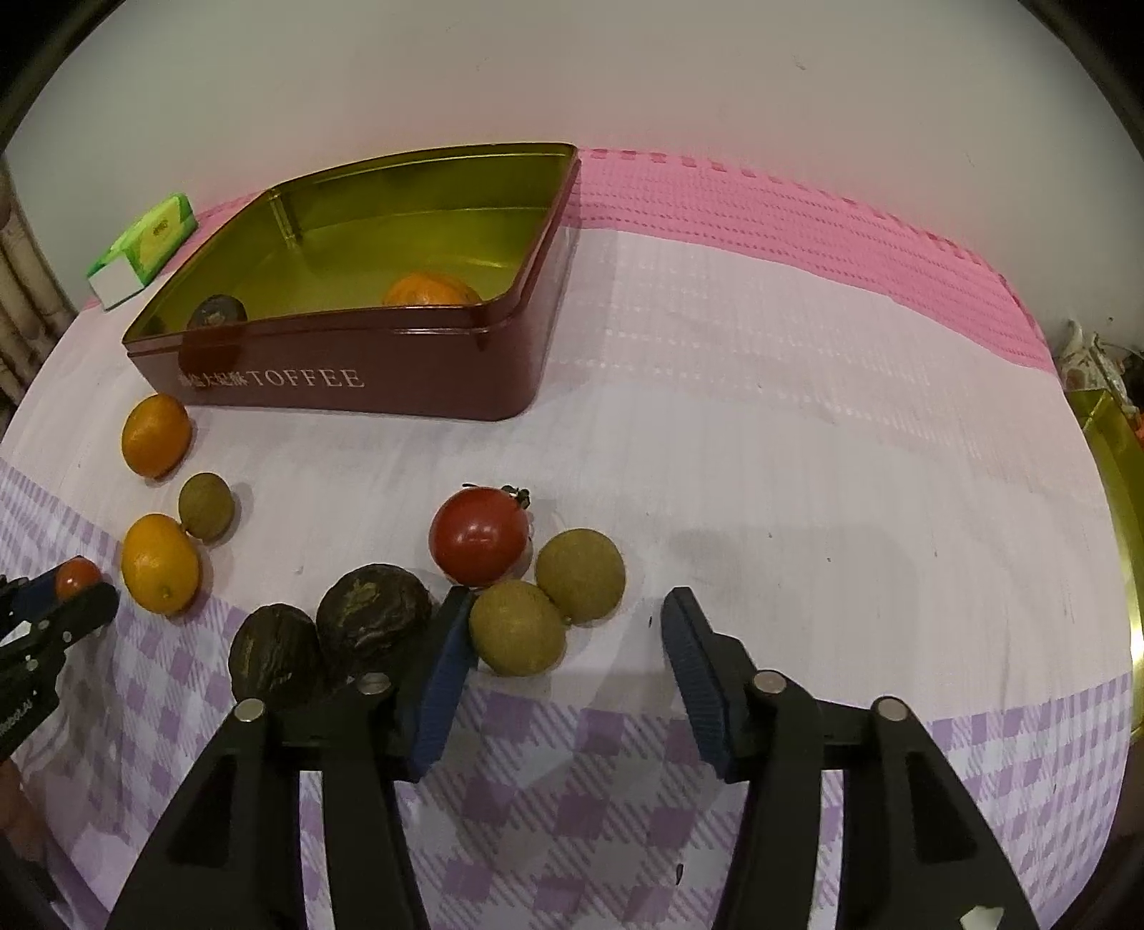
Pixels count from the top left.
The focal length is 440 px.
(1) A hand reaching in from which edge of the photo is less likely to knock the dark fruit at [276, 667], right or left?
A. right B. left
Solution: A
(2) If we want the tomato at [478, 534] and the dark fruit at [276, 667] less likely to touch, which way should the tomato at [478, 534] be nudged sideways in the picture, left or right?
A. right B. left
Solution: A
